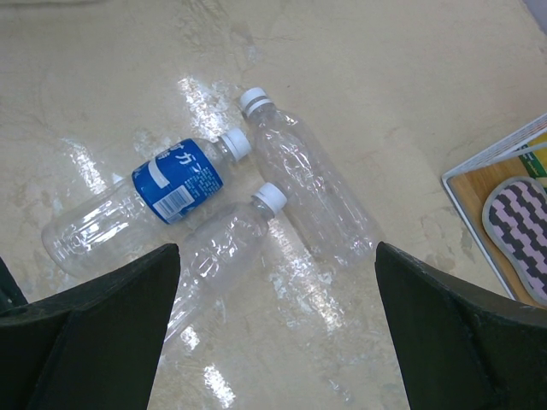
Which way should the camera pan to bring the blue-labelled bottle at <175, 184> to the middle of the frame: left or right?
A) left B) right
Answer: A)
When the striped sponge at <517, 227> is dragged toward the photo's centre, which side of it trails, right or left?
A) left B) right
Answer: B)
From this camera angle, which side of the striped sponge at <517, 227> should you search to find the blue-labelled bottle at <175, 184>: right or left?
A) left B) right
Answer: A)
